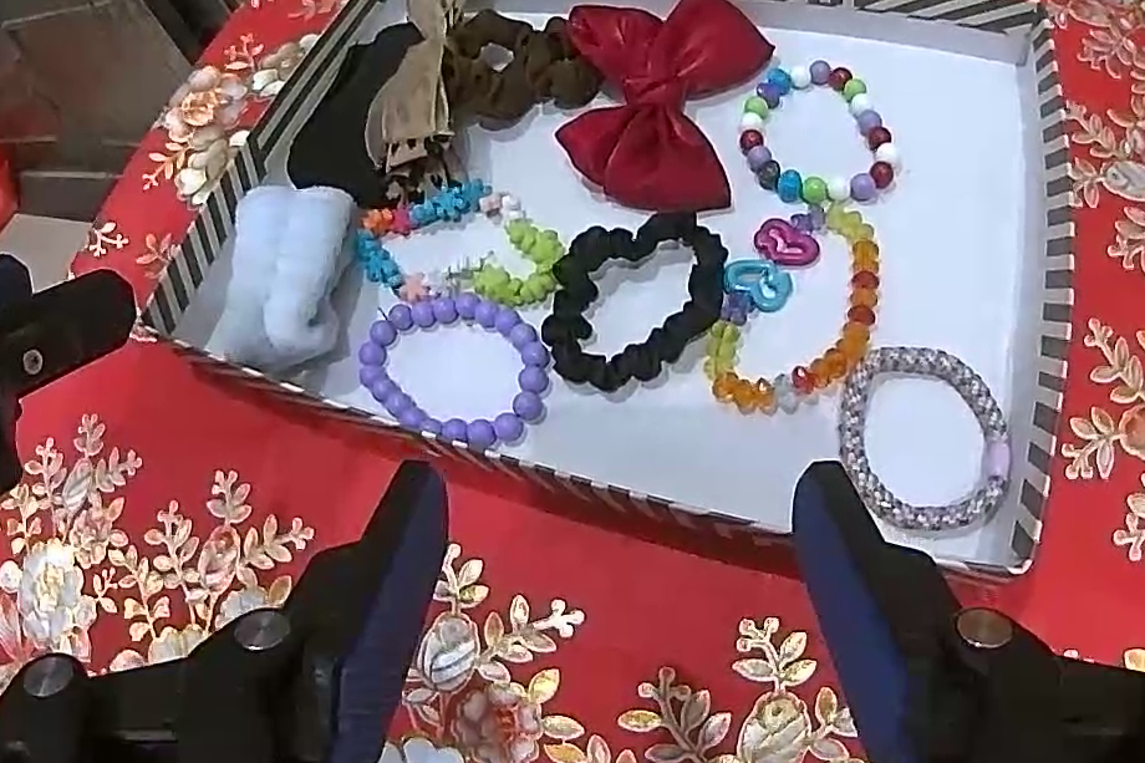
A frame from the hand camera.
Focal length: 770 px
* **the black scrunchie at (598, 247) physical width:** 6.2 cm
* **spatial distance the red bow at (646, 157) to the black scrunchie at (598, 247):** 4.6 cm
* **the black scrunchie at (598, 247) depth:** 26.6 cm
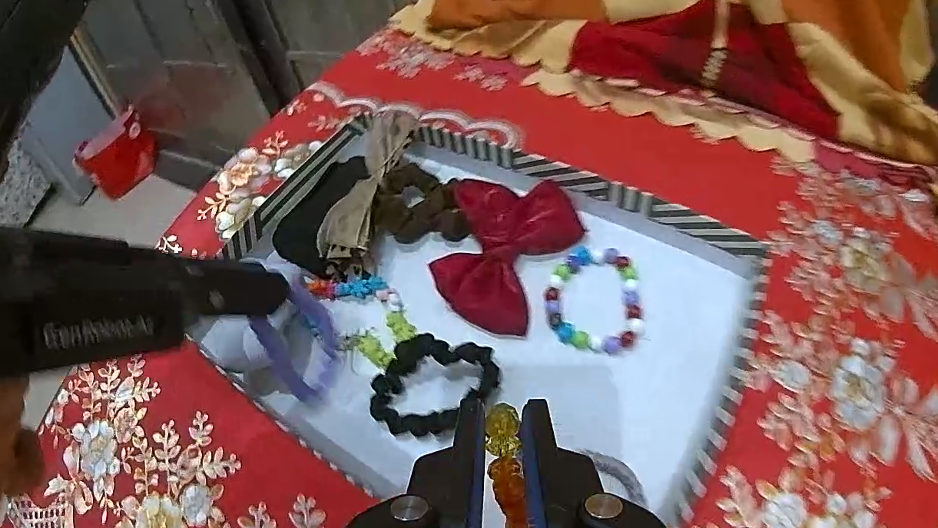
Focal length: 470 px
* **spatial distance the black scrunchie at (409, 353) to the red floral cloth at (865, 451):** 28.1 cm
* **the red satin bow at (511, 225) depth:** 29.9 cm
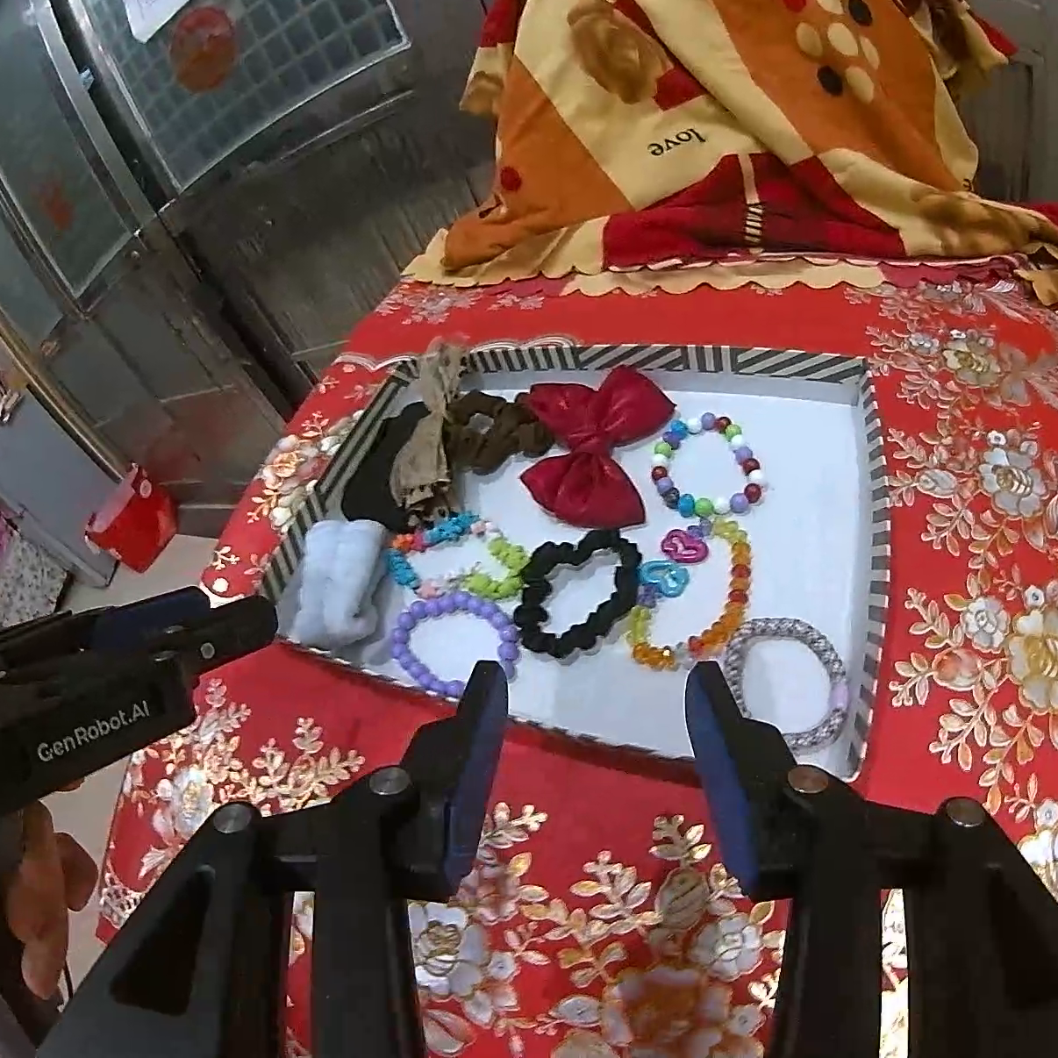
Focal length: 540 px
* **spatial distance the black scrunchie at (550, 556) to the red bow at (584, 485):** 4.9 cm
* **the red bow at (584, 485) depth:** 29.3 cm
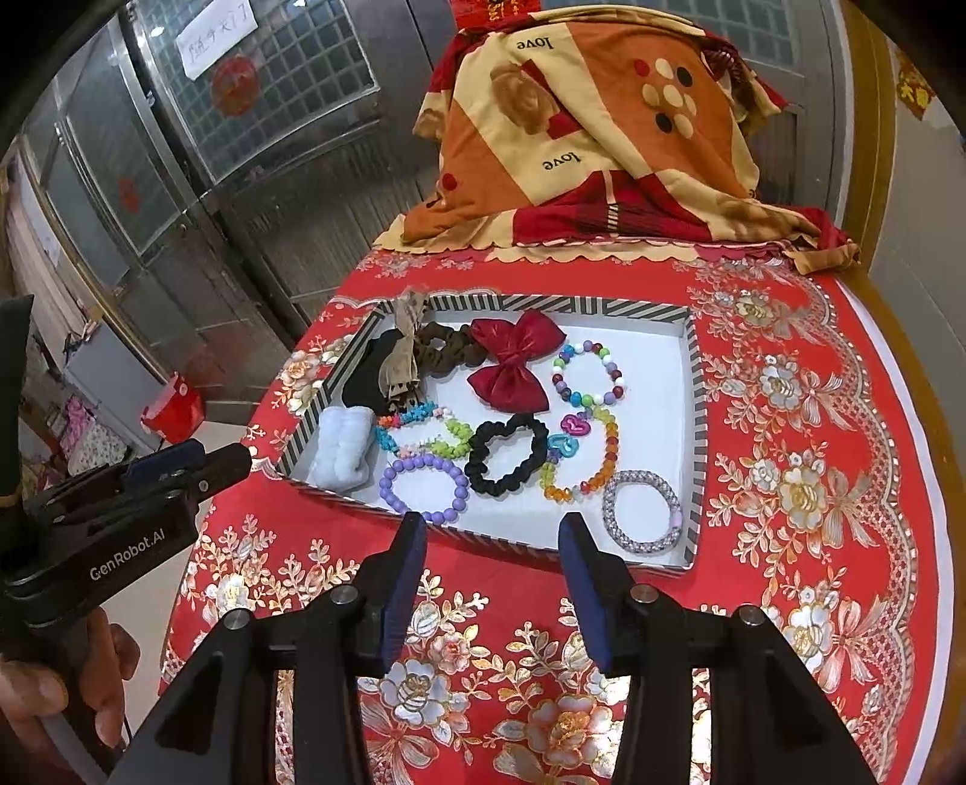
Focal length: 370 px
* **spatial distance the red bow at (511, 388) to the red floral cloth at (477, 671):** 21.6 cm
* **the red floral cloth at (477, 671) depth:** 20.2 cm
